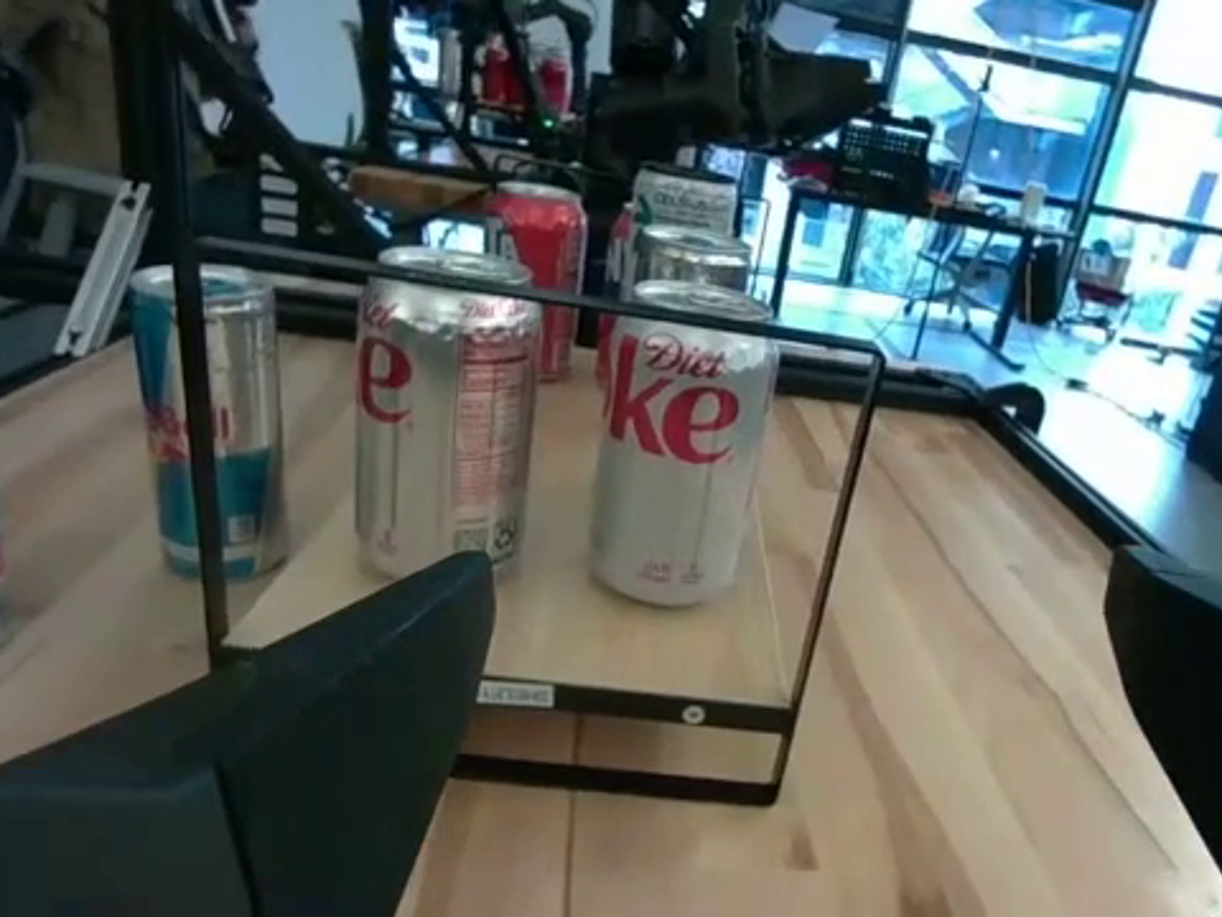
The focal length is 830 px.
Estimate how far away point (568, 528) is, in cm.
38.3
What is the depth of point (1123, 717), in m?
0.405
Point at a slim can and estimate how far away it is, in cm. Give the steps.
Pixel: (444, 340)
Edges: (357, 424), (529, 437)
Apparent size = sqrt((529 - 357)^2 + (437 - 424)^2) = 172 px
Actual size ≈ 6.1 cm
Distance = focal length * actual size / apparent size = 830 * 6.1 / 172 = 29.4 cm
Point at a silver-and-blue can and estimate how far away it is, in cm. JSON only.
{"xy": [240, 304], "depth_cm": 34.1}
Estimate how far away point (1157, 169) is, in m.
4.148
